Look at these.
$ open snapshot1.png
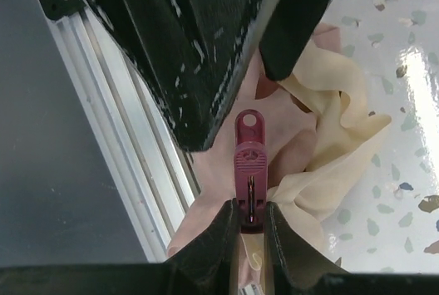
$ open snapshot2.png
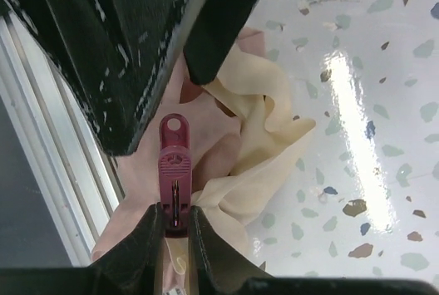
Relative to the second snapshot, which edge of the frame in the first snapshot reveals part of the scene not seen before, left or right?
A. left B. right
A.
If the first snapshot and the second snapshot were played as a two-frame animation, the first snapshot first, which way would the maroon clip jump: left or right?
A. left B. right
A.
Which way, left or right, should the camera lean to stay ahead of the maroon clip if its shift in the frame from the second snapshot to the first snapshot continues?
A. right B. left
A.
